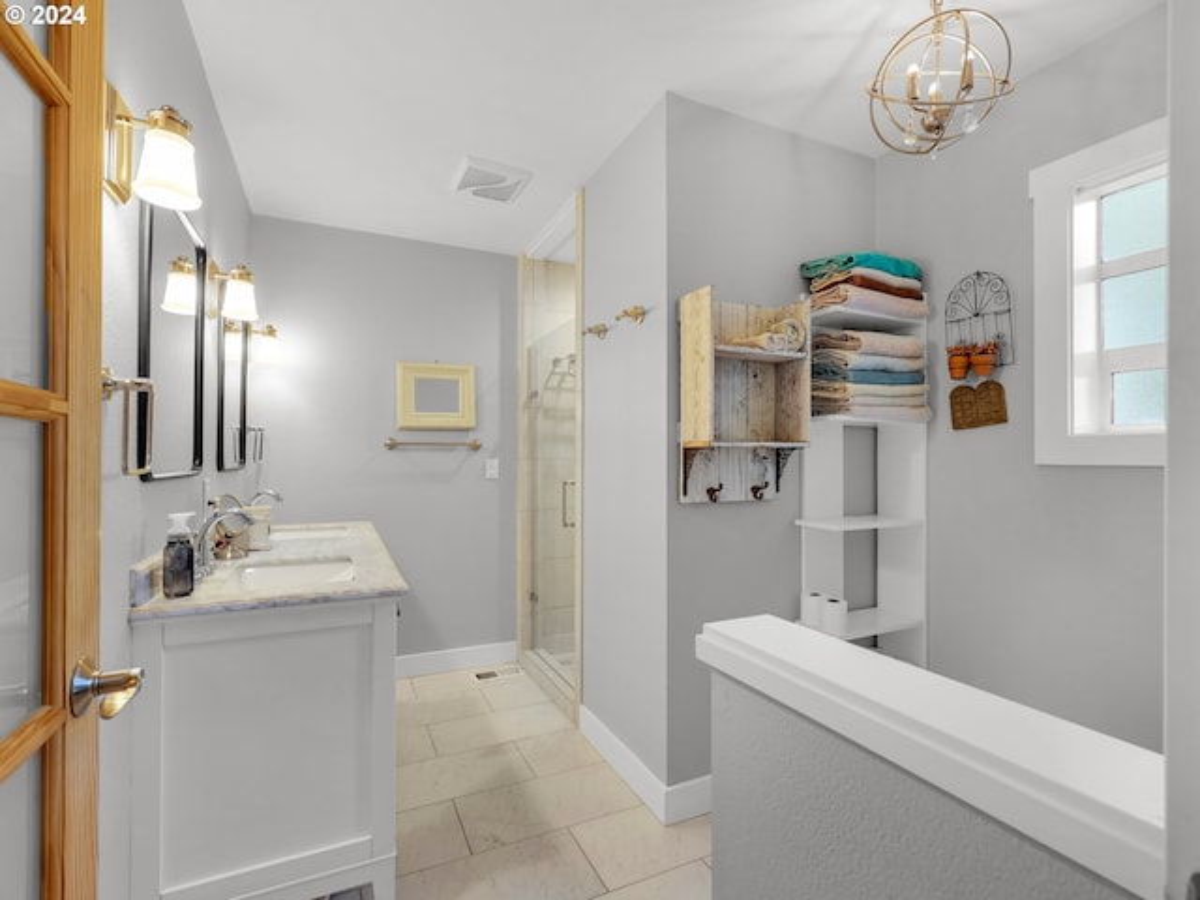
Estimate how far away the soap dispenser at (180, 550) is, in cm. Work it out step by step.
Endpoints: (178, 512), (178, 598)
Physical size ≈ 21.6 cm
Size in pixels = 598 − 512 = 86 px
Focal length ≈ 580 px
Depth = focal length × physical size ÷ size in pixels = 580 × 21.6 ÷ 86 = 145.7 cm
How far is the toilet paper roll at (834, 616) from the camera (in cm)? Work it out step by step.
Endpoints: (835, 597), (833, 635)
Physical size ≈ 14.5 cm
Size in pixels = √((835 − 833)² + (635 − 597)²) = 38 px
Depth = focal length × physical size ÷ size in pixels = 580 × 14.5 ÷ 38 = 221.3 cm
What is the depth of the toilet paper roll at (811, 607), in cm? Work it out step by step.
Endpoints: (814, 591), (809, 626)
Physical size ≈ 13.7 cm
Size in pixels = √((814 − 809)² + (626 − 591)²) = 35 px
Depth = focal length × physical size ÷ size in pixels = 580 × 13.7 ÷ 35 = 227.0 cm
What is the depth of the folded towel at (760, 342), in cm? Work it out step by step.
Endpoints: (729, 339), (787, 344)
Physical size ≈ 20.1 cm
Size in pixels = √((787 − 729)² + (344 − 339)²) = 58 px
Depth = focal length × physical size ÷ size in pixels = 580 × 20.1 ÷ 58 = 201.0 cm
